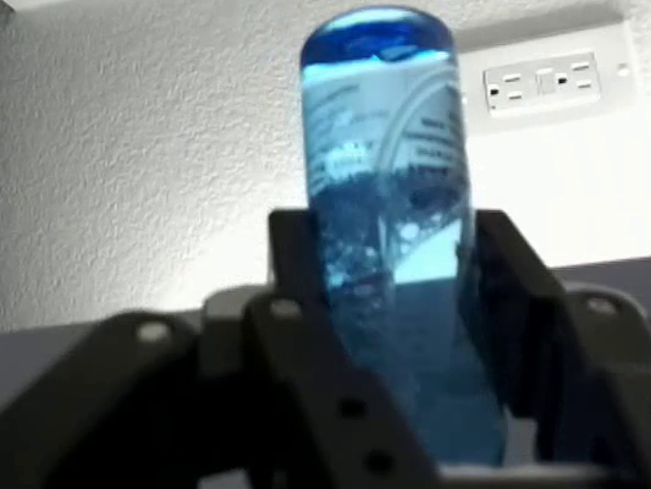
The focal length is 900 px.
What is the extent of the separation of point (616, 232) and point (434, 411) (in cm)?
43.2

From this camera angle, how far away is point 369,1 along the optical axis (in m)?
0.618

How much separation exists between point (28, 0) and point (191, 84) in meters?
0.164

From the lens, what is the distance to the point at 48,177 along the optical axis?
64.5 cm

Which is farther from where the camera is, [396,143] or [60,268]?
[60,268]

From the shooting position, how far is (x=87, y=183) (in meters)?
0.636

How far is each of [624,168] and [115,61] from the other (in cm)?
36.1

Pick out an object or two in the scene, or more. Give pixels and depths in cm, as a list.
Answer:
- white wall outlet [542, 87]: 57.8 cm
- slim translucent blue plastic bottle [386, 131]: 15.5 cm

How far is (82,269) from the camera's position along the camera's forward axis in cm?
62.1

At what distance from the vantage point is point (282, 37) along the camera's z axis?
62.7 cm

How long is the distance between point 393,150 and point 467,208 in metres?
0.016

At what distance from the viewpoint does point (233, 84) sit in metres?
0.627

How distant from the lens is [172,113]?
2.077ft

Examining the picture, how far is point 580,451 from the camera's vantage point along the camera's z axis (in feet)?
0.378

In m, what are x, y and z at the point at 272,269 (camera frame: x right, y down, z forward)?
(-0.009, 0.004, 0.146)

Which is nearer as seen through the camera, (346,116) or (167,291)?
(346,116)

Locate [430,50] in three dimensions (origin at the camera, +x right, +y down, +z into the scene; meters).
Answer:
(0.019, -0.035, 0.163)

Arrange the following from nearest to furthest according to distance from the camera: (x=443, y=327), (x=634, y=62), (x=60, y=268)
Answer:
1. (x=443, y=327)
2. (x=634, y=62)
3. (x=60, y=268)
